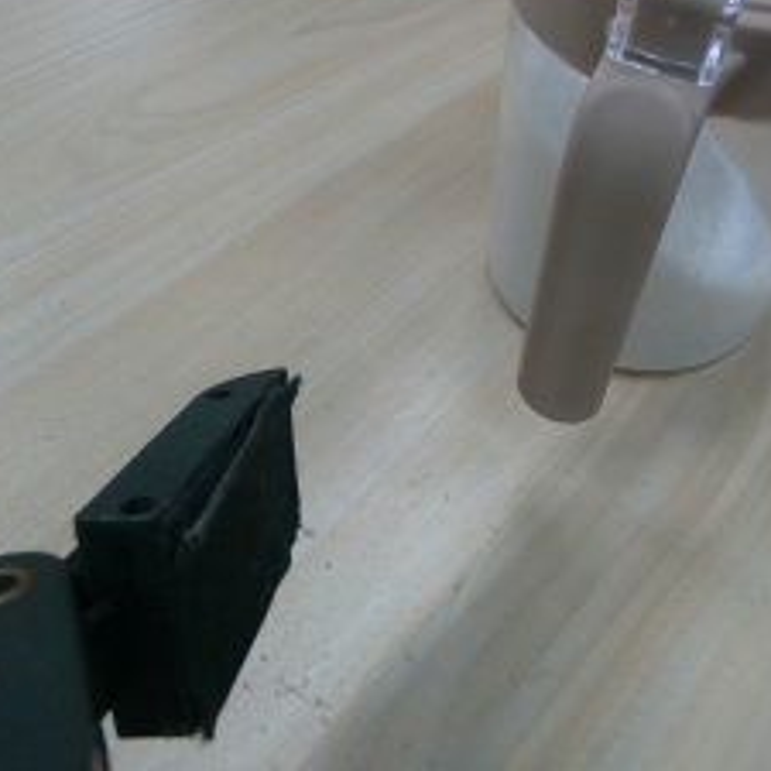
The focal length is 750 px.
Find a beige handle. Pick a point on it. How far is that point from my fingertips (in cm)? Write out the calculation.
Where the fingertips would meet: at (554, 409), depth ≈ 11.4 cm
Beige handle: at (642, 111), depth ≈ 10.8 cm
Ahead = object depth − fingertip depth = 10.8 − 11.4 = -0.6 cm
Right of the fingertips ≈ 1.2 cm
Down from the fingertips ≈ -4.4 cm
Distance = √(ahead² + right² + down²) = √((-0.6)² + 1.2² + (-4.4)²) = 4.6 cm
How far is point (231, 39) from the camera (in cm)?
26.6
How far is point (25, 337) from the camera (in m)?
0.177
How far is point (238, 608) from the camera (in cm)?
8.1
